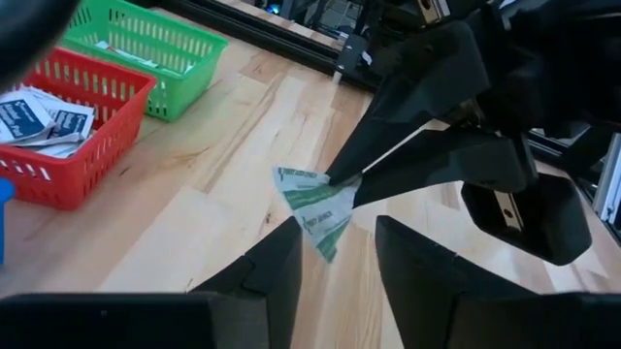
Operator: Distance from the jaw tips to the pale-green strip at 315,209 along the approach axis (centimeters)? Format: JSON
Robot: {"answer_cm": 1.1}
Operator: For a straight-on approach to the pale-green strip at 315,209, what lateral and vertical repositioning does the gripper need first (centimeters)? Format: JSON Positive means right and up.
Robot: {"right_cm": -0.9, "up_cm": 0.3}
